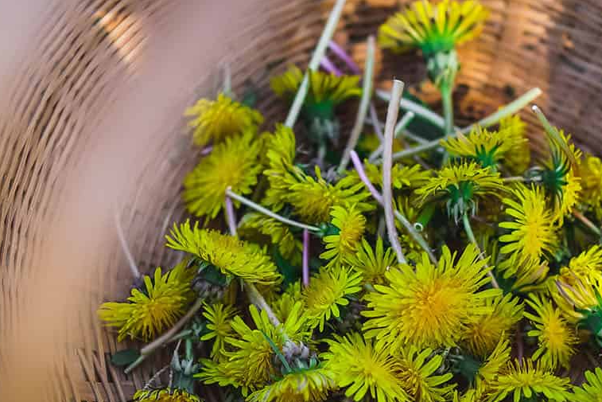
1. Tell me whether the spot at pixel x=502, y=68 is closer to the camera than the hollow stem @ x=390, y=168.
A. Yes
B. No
B
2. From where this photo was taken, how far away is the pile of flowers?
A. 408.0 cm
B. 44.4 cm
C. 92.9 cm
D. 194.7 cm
B
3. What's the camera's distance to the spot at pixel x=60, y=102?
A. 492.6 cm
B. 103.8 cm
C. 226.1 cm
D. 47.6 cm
D
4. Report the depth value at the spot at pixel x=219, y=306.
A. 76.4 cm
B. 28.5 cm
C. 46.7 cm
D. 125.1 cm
C
